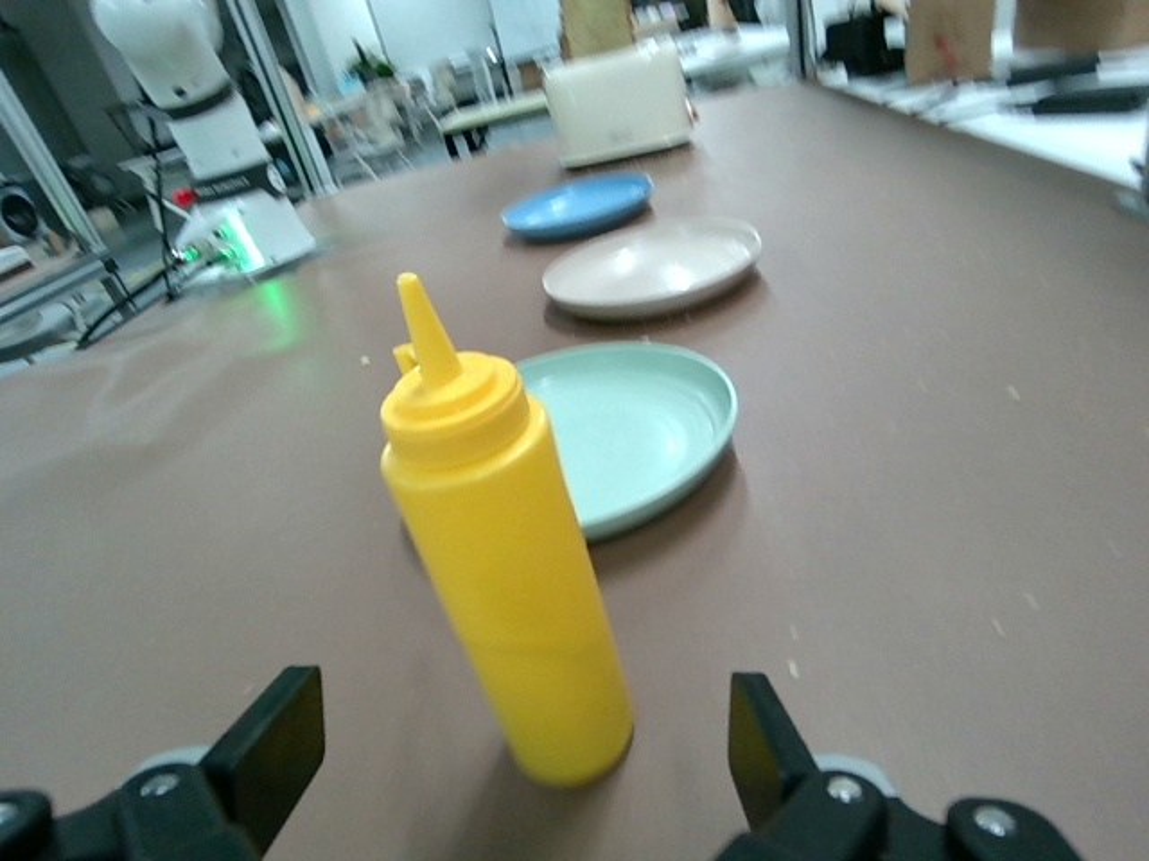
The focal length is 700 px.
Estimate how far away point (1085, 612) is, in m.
0.25
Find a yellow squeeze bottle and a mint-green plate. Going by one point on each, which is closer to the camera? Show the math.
Yellow squeeze bottle: at (473, 474), depth ≈ 17.4 cm
Mint-green plate: at (643, 413), depth ≈ 43.5 cm
Depths: 17.4 < 43.5
Closer: yellow squeeze bottle
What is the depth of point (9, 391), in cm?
80.1
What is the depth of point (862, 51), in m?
1.38
